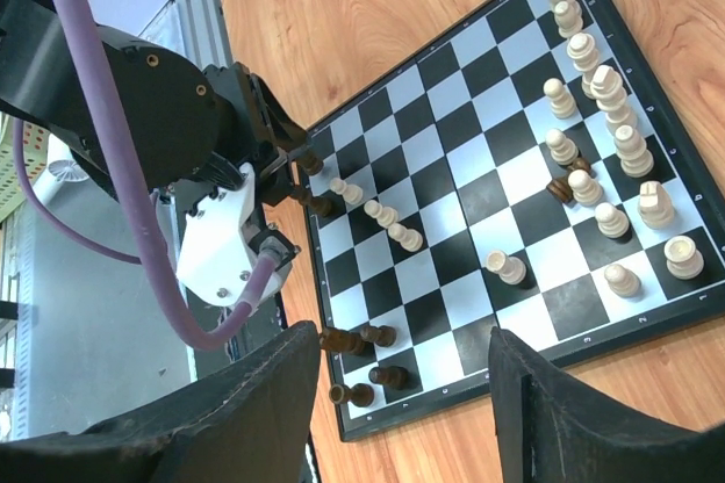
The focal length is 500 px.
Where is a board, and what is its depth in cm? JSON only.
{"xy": [435, 138], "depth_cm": 37.7}
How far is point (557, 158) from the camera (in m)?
0.310
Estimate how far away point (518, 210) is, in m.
0.325
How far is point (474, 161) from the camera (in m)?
0.353
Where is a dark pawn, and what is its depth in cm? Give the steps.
Pixel: (359, 395)
Endpoints: (329, 395), (373, 395)
Span in the image = 373 - 329 = 44 px
Actual span ~ 3.2 cm
Depth = focal length * actual span / span in the image = 500 * 3.2 / 44 = 36.4 cm
